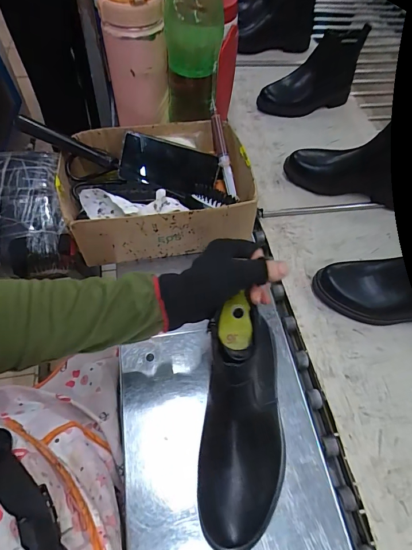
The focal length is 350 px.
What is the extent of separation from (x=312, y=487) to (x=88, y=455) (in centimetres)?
25.0

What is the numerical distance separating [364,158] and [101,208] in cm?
47.1

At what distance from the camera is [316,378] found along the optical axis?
19.18 inches

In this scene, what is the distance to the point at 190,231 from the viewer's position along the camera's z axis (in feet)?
1.637

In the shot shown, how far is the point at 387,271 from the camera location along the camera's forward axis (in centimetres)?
52.7

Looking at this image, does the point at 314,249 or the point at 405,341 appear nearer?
the point at 405,341

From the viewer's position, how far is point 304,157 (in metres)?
0.658

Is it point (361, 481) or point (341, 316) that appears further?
point (341, 316)

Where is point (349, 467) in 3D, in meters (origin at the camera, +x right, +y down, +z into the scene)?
(0.179, 0.239, 0.431)

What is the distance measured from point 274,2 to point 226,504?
3.873ft

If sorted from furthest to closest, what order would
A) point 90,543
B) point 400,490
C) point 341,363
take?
1. point 341,363
2. point 400,490
3. point 90,543

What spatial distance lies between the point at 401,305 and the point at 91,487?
1.579ft

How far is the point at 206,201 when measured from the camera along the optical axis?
1.716ft

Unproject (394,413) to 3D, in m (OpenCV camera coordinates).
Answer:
(0.253, 0.186, 0.464)

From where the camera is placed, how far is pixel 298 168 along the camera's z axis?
676mm

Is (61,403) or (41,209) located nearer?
(61,403)

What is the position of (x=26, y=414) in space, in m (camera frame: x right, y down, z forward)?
(-0.205, 0.159, 0.393)

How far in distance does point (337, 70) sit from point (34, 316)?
839 mm

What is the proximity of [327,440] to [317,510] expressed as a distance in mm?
87

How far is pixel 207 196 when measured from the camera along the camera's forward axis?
532mm

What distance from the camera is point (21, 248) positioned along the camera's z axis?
607 millimetres

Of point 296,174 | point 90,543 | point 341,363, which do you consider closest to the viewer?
point 90,543

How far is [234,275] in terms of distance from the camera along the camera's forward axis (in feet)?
1.086
